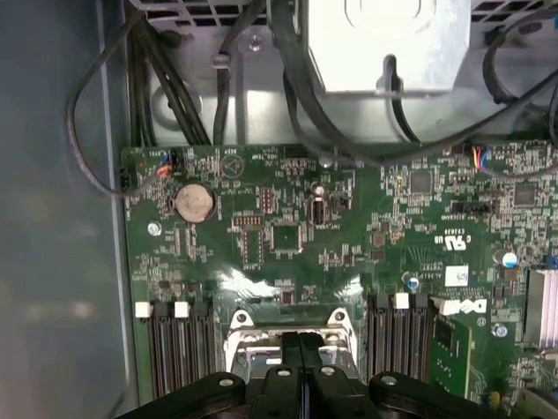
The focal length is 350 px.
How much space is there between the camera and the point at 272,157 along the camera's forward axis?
7.44 inches

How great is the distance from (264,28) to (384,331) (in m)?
0.181

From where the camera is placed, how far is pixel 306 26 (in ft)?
0.346

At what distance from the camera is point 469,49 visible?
19.7cm

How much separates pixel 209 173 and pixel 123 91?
68 millimetres

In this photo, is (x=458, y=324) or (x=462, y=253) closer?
(x=458, y=324)

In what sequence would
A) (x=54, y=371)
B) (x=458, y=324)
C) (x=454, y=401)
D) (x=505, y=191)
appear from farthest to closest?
(x=505, y=191)
(x=458, y=324)
(x=54, y=371)
(x=454, y=401)

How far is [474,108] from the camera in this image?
0.654 ft

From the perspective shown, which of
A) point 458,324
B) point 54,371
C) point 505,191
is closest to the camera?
point 54,371

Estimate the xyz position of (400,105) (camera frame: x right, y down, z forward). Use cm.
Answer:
(6.6, -5.6, 18.9)

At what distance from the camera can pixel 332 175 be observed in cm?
19.0

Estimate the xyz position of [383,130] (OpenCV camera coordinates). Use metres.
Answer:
(0.059, -0.045, 0.200)

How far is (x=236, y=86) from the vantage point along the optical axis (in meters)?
0.199

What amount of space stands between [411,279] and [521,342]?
8.1cm

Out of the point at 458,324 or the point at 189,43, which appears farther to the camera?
the point at 189,43

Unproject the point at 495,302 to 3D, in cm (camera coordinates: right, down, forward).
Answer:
(12.5, 5.3, 19.8)

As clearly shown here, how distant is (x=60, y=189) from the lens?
0.139 meters

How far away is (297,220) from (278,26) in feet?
0.333

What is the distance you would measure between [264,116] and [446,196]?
11.1 cm

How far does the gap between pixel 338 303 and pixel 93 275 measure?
0.421 feet

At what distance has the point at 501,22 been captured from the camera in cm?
18.7

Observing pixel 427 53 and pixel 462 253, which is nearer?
pixel 427 53

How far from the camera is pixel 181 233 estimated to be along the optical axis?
19.3 cm
